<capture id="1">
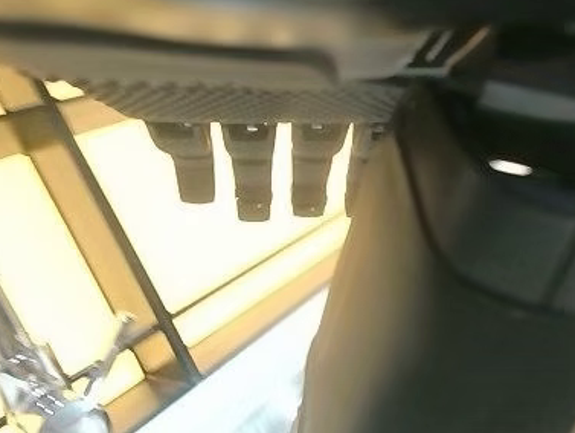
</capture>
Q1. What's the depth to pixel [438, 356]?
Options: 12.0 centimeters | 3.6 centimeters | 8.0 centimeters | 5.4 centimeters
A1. 5.4 centimeters

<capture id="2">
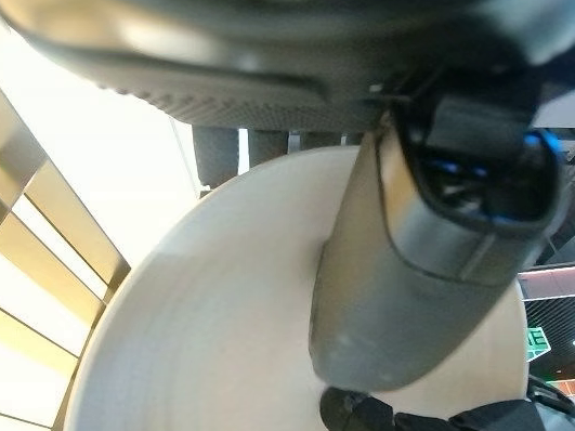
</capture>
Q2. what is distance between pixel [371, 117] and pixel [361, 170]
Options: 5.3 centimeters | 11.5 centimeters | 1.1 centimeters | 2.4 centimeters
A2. 1.1 centimeters

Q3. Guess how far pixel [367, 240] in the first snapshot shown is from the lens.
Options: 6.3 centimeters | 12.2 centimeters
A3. 6.3 centimeters

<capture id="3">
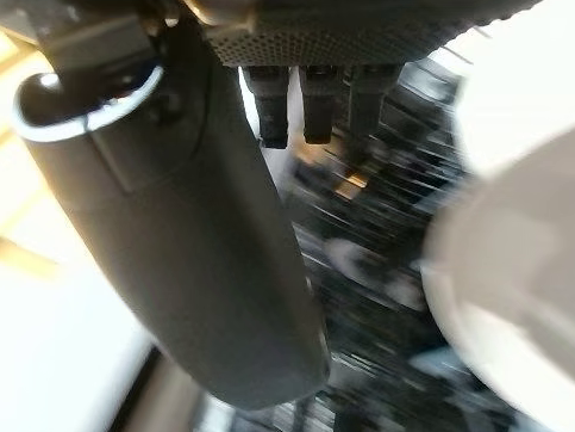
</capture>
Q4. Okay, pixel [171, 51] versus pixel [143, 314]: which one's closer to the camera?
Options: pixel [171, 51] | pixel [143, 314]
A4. pixel [171, 51]

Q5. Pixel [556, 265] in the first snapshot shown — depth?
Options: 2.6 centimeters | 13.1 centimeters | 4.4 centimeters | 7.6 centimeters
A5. 4.4 centimeters

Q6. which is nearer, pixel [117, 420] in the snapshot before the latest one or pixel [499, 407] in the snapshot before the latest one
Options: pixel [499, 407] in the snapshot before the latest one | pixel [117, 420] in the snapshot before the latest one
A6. pixel [117, 420] in the snapshot before the latest one

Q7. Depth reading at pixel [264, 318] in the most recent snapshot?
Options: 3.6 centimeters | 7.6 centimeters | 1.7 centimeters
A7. 7.6 centimeters

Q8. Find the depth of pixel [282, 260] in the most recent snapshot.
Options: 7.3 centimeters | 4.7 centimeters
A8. 7.3 centimeters

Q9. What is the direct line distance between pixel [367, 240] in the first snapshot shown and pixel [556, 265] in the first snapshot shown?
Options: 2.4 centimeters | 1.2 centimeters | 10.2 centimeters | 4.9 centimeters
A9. 2.4 centimeters

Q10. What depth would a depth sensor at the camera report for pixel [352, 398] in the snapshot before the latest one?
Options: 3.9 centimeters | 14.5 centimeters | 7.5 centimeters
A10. 14.5 centimeters

